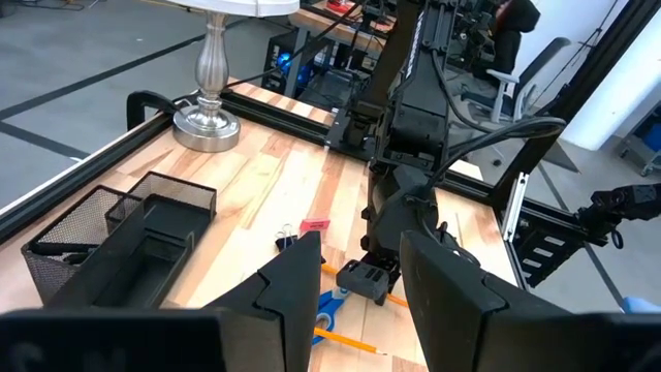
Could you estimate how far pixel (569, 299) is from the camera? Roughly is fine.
The camera is 2.14 metres from pixel (569, 299).

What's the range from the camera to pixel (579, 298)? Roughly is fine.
About 2.19 metres.

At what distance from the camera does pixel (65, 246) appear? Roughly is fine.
Maybe 0.33 metres.

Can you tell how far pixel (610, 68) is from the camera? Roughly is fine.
I'd say 0.59 metres.

